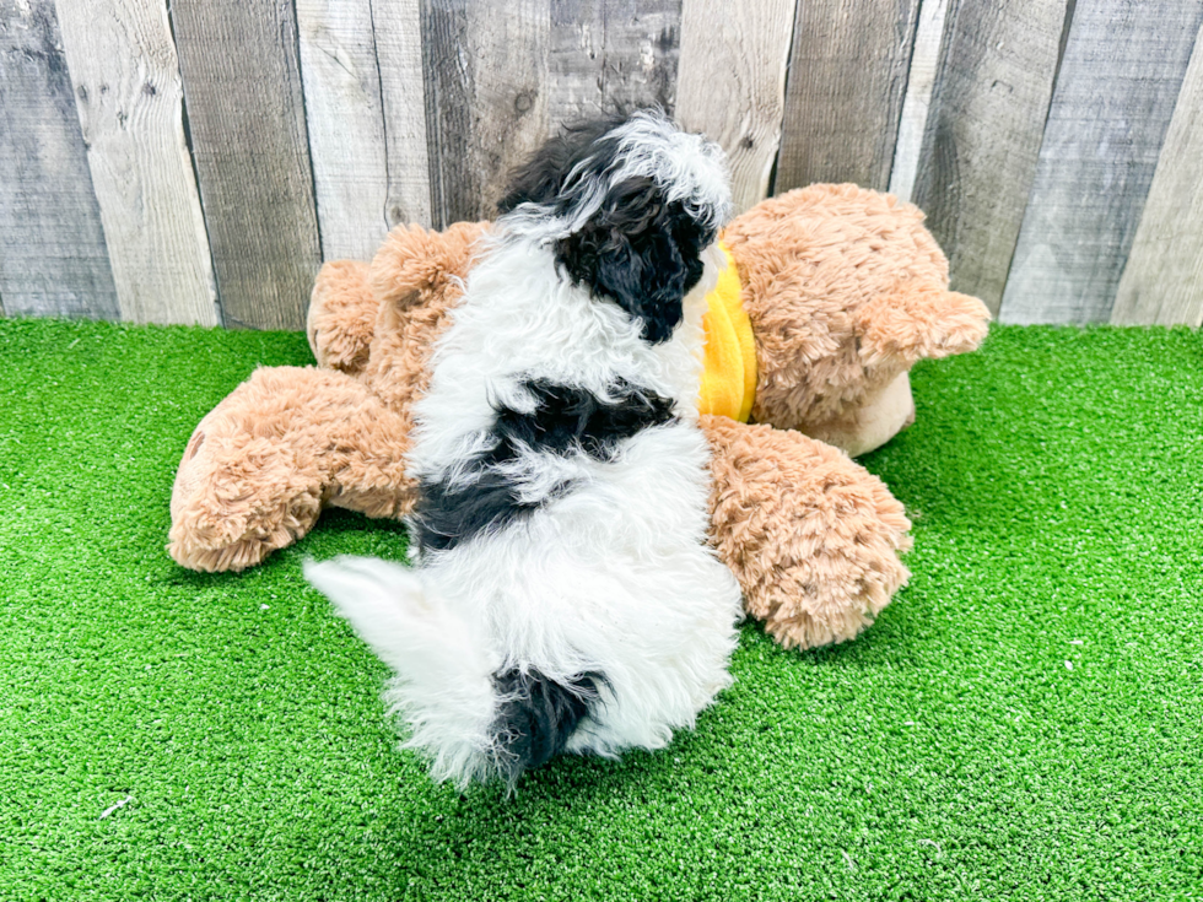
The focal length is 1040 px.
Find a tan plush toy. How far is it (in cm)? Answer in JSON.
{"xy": [770, 345], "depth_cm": 56.9}
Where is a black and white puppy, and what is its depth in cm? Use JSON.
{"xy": [566, 471], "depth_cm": 45.7}
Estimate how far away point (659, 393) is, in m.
0.49
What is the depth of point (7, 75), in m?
0.62
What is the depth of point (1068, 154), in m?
0.67
